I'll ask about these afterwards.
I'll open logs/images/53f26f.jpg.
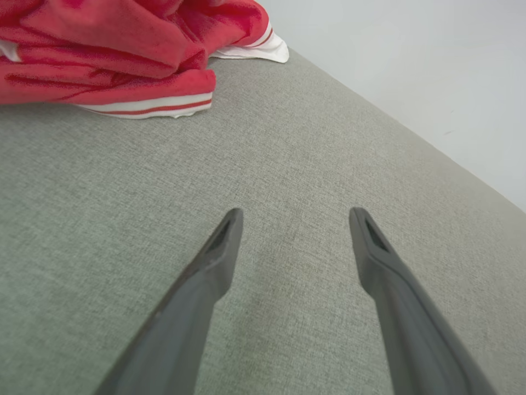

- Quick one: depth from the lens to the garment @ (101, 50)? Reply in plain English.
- The garment @ (101, 50) sits about 13.9 centimetres away.
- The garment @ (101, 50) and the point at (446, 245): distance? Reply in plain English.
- Straight line: 28.5 centimetres.
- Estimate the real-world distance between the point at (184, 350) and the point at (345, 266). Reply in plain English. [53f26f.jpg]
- I get 13.0 centimetres.
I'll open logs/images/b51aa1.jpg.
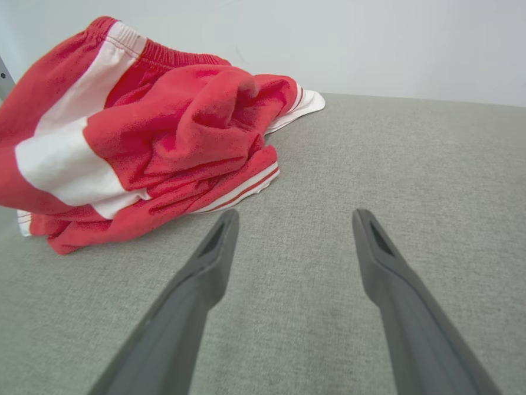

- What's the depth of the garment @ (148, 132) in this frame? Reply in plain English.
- About 18.7 centimetres from the camera.
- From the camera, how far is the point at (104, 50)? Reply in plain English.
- That's 20.8 centimetres.
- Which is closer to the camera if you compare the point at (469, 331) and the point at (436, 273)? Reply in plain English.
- The point at (469, 331), it seems.
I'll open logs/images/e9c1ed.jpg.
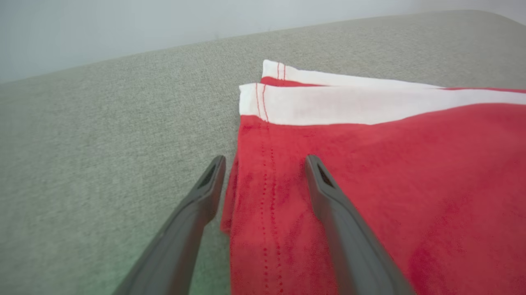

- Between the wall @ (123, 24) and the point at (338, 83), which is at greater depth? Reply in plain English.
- That would be the wall @ (123, 24).
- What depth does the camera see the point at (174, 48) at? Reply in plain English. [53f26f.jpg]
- Estimated at 14.3 centimetres.
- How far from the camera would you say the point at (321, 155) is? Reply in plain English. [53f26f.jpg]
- Looks like 22.6 centimetres.
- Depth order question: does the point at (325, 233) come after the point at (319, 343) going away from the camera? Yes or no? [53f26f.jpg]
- Yes
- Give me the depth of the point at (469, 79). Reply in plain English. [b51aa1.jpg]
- Maybe 51.9 centimetres.
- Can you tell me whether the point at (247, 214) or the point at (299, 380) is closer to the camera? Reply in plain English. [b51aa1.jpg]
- The point at (299, 380), it seems.
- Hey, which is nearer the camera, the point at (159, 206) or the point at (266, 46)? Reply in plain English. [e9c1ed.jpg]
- That would be the point at (159, 206).
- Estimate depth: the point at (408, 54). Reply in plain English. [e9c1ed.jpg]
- The camera is 17.6 centimetres from the point at (408, 54).
